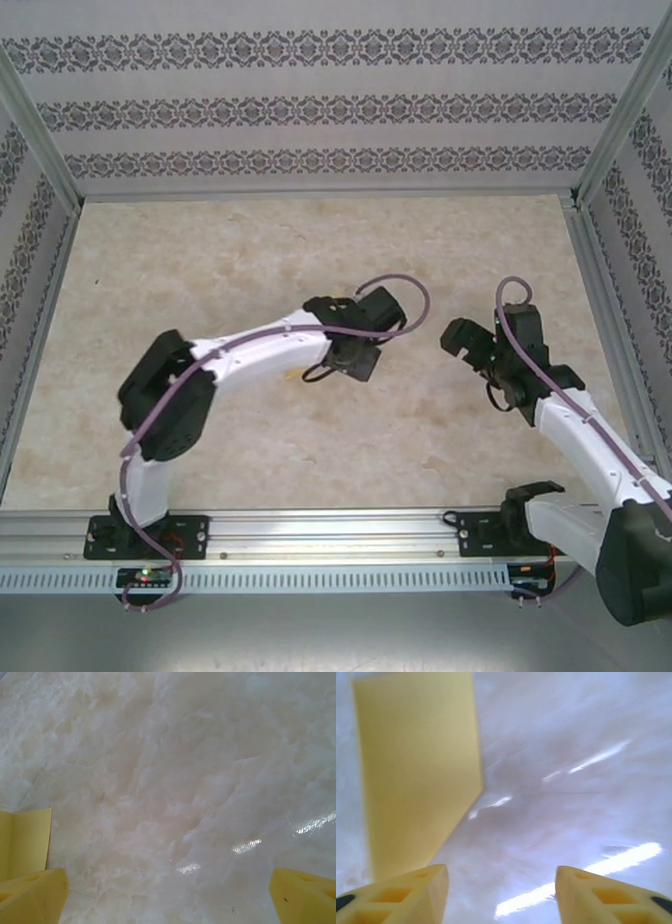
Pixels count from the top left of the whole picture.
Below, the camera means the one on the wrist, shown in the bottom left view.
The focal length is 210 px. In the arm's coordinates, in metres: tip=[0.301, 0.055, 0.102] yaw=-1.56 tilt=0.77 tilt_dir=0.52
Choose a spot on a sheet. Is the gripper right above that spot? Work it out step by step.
Sheet: pixel (23, 839)
Spot straight below the gripper: (215, 860)
Offset right in the image ≈ -0.269 m
Offset up in the image ≈ 0.020 m
Image right, in the arm's axes = (cos(yaw), sin(yaw)) = (cos(-1.56), sin(-1.56)) = (0.011, -1.000)
Image up, in the arm's axes = (-sin(yaw), cos(yaw)) = (1.000, 0.011)
Move = offset right × image right + offset up × image up = -0.269 × (0.011, -1.000) + 0.020 × (1.000, 0.011) = (0.017, 0.269) m
Target = tip + move = (0.301, 0.055) + (0.017, 0.269) = (0.318, 0.324) m
Distance to move = √(0.017² + 0.269²) = 0.270 m
Lined up (within 0.02 m)? 0.270 ≥ 0.02, so no
